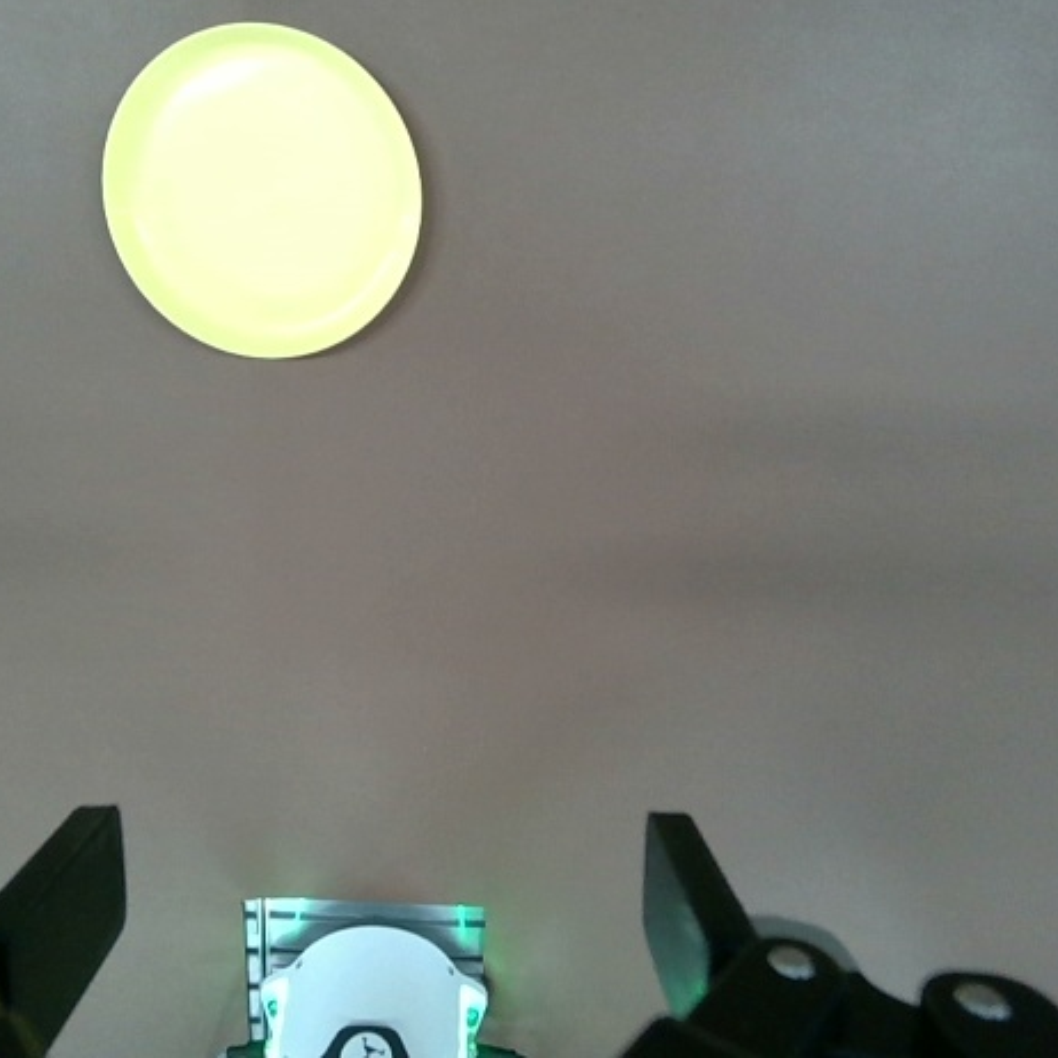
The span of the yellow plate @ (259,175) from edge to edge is 7in.
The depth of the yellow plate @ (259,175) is 21in.
